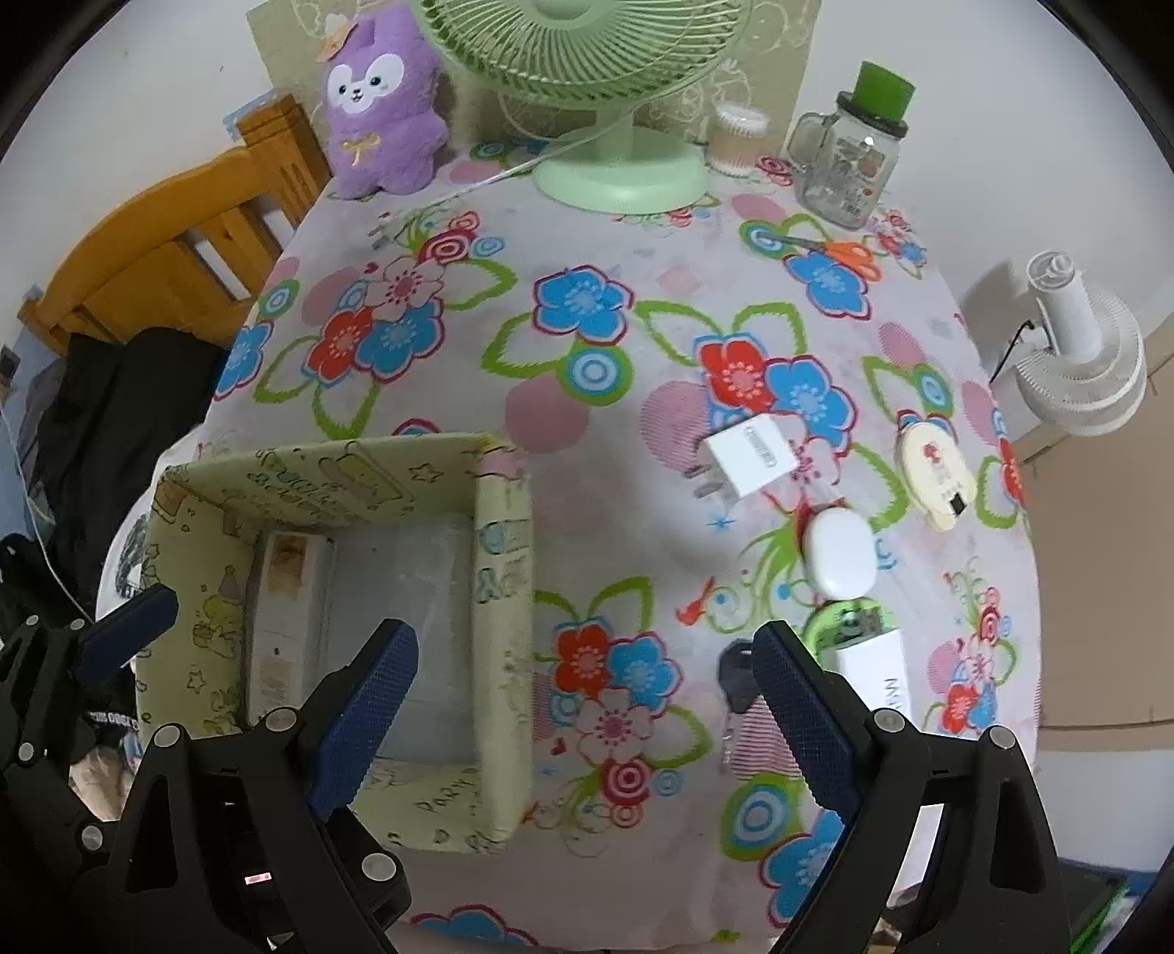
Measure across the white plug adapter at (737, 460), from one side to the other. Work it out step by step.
Real size: about 3.9 cm
Edge pixels: (720, 431), (755, 492)
Size in the image = sqrt((755 - 720)^2 + (492 - 431)^2) = 70 px
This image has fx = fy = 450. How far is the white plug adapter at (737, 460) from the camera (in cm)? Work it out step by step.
Depth = focal length * real size / size in the image = 450 * 3.9 / 70 = 25.1 cm
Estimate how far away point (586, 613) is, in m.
0.239
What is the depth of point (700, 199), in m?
0.352
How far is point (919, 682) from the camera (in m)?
0.217
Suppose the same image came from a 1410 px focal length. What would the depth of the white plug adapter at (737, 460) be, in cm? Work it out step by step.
Depth = focal length * real size / size in the image = 1410 * 3.9 / 70 = 78.6 cm
